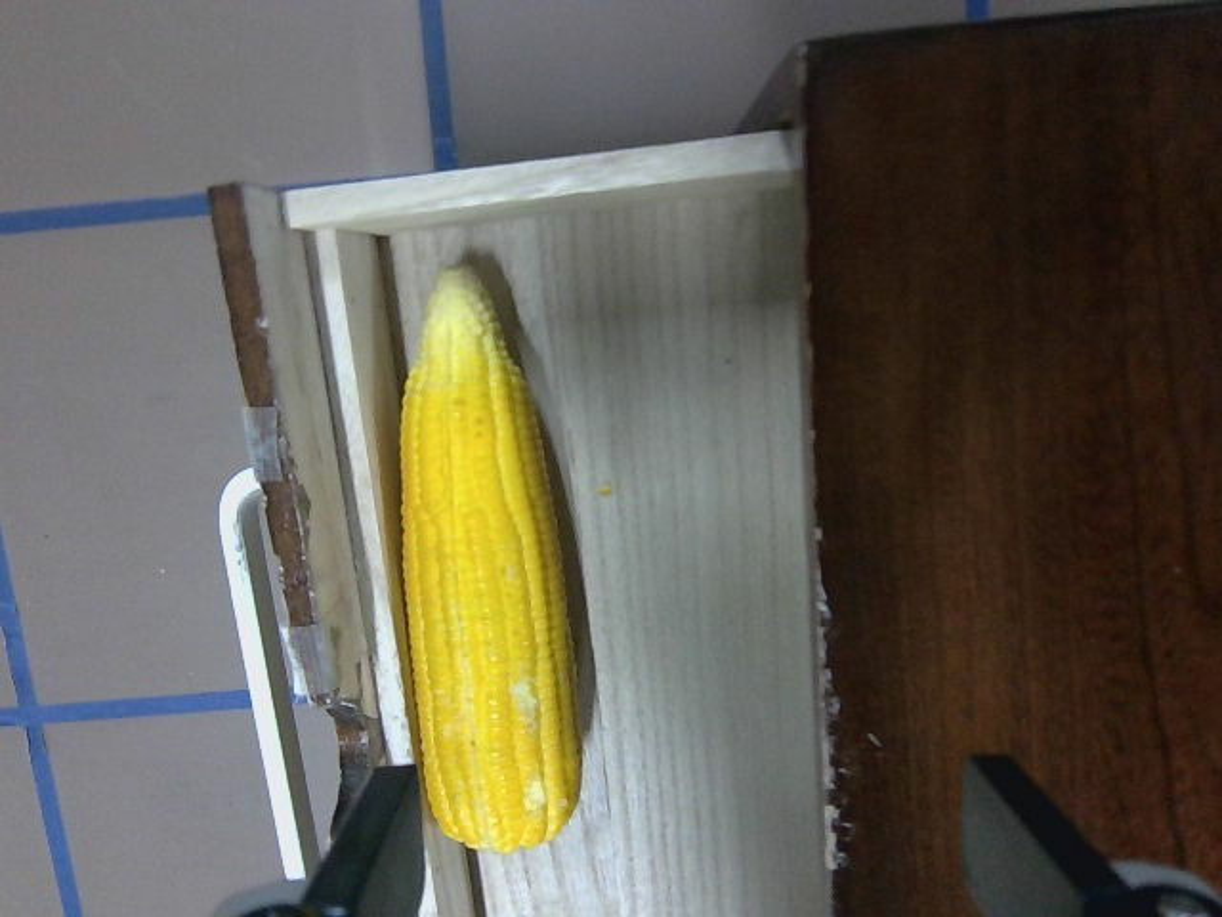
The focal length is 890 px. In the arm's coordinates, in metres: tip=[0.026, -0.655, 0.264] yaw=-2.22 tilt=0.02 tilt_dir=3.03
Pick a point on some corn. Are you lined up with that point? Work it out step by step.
Corn: pixel (489, 644)
Spot straight below the gripper: (651, 573)
Offset right in the picture ≈ -0.051 m
Offset up in the picture ≈ -0.009 m
Picture right, in the arm's axes = (cos(yaw), sin(yaw)) = (cos(-2.22), sin(-2.22)) = (-0.605, -0.797)
Picture up, in the arm's axes = (-sin(yaw), cos(yaw)) = (0.797, -0.605)
Move = offset right * picture right + offset up * picture up = -0.051 * (-0.605, -0.797) + (-0.009) * (0.797, -0.605) = (0.024, 0.046) m
Goal = tip + move = (0.026, -0.655) + (0.024, 0.046) = (0.050, -0.609) m
Distance to move = sqrt(0.024^2 + 0.046^2) = 0.052 m
Lined up (within 0.02 m)? 0.052 >= 0.02, so no
